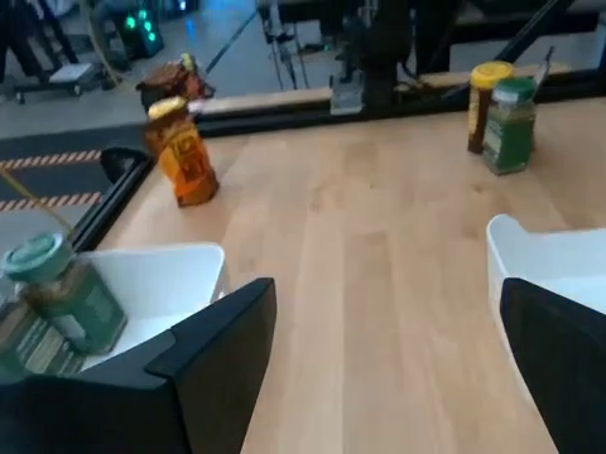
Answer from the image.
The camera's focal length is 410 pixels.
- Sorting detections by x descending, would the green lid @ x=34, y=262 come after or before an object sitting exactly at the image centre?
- After.
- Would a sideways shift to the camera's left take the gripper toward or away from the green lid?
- Toward.
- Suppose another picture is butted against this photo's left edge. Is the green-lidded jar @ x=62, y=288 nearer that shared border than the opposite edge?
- Yes.
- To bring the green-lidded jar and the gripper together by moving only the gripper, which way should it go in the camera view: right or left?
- Left.
